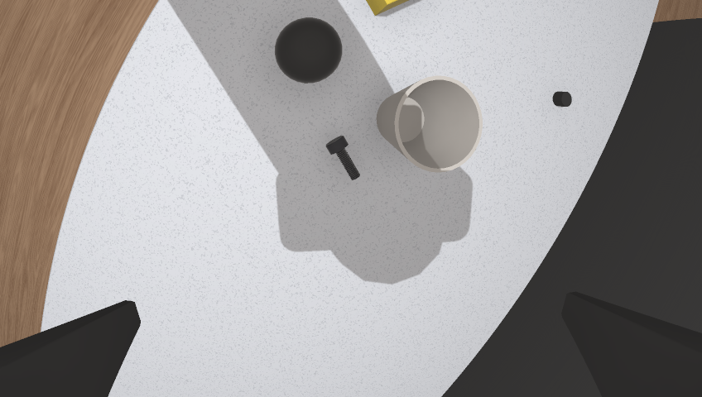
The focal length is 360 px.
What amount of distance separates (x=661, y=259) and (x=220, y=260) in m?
0.64

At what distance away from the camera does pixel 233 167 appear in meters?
0.32

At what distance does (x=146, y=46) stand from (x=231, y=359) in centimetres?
34.4

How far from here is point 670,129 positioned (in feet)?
1.60

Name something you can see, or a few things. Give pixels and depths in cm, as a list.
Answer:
- ball (308, 50): 25.8 cm
- cap (562, 98): 35.4 cm
- cup (432, 123): 32.9 cm
- bolt (343, 155): 32.8 cm

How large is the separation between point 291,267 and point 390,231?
10.7 cm

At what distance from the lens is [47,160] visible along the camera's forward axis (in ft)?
2.78

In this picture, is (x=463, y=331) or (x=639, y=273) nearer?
(x=463, y=331)

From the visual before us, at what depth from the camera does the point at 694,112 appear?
442mm

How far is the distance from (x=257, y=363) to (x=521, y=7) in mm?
505

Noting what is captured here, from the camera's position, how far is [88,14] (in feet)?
2.54

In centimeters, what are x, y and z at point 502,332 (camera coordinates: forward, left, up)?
(67.0, -31.4, -27.6)

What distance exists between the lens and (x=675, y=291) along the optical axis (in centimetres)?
38.0

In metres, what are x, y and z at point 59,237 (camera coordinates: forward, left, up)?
(0.302, 0.316, -0.043)

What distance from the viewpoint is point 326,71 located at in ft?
0.91

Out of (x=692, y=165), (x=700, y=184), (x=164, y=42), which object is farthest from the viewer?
(x=692, y=165)

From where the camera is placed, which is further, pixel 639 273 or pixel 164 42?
pixel 639 273

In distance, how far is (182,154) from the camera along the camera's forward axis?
0.31 metres
